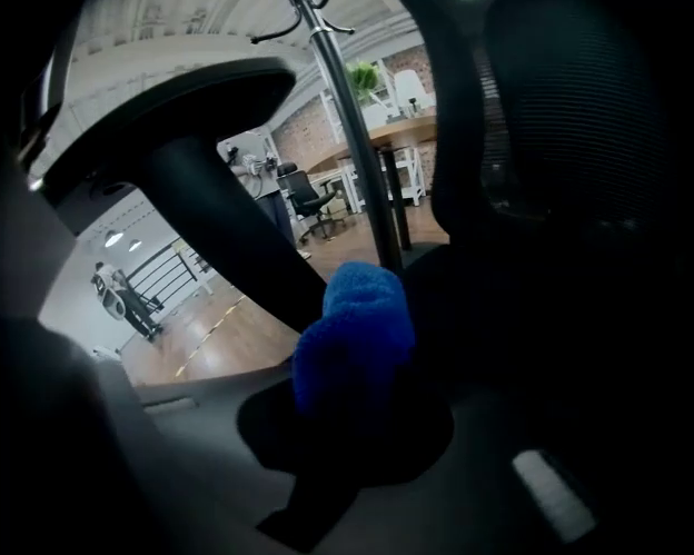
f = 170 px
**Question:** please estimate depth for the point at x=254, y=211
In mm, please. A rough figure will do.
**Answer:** 107 millimeters or so.

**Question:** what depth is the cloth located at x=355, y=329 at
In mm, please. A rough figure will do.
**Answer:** 80 millimeters from the camera.

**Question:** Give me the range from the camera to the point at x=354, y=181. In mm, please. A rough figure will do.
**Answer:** Estimated at 2342 millimeters.

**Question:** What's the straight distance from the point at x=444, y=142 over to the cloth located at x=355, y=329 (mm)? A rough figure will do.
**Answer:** My estimate is 183 millimeters.

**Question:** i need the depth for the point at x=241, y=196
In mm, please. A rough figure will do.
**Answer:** The camera is 99 millimeters from the point at x=241, y=196.

